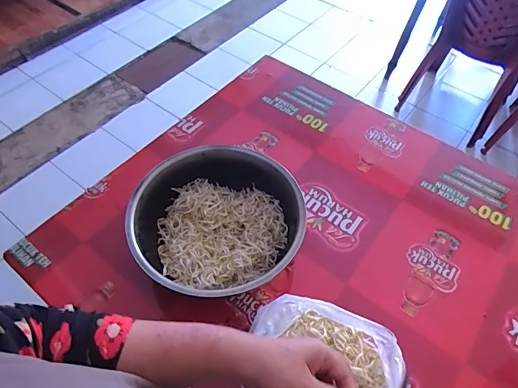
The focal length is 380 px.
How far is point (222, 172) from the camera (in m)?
0.622
